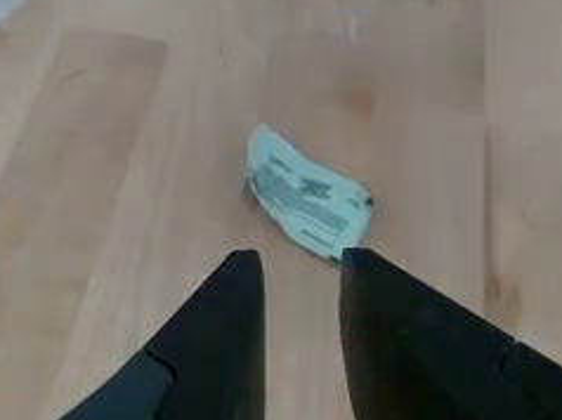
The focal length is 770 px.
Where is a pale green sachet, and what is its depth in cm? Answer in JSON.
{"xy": [317, 201], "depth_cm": 29.0}
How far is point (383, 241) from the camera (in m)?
0.282
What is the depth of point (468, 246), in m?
0.282
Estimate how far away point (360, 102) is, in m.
0.323
